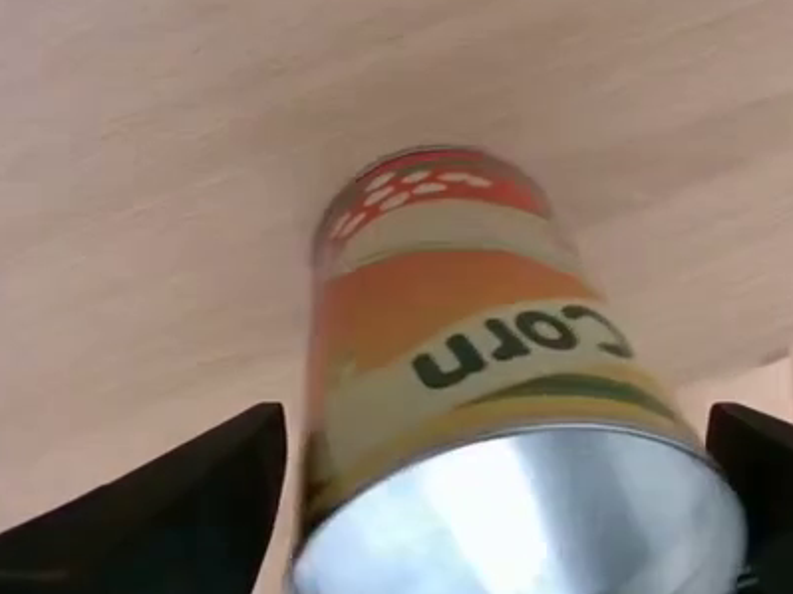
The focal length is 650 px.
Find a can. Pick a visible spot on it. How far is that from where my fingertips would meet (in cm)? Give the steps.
Where the fingertips would meet: pixel (509, 426), depth ≈ 10.9 cm
Can: pixel (523, 537), depth ≈ 8.6 cm
Forward = object depth - fingertip depth = 8.6 - 10.9 = -2.3 cm
Right of the fingertips ≈ 0.0 cm
Down from the fingertips ≈ 1.1 cm
Straight-line distance = √(forward² + right² + down²) = √((-2.3)² + 0.0² + 1.1²) = 2.5 cm
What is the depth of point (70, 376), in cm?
17.7
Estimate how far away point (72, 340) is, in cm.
17.1
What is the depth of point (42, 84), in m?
0.137
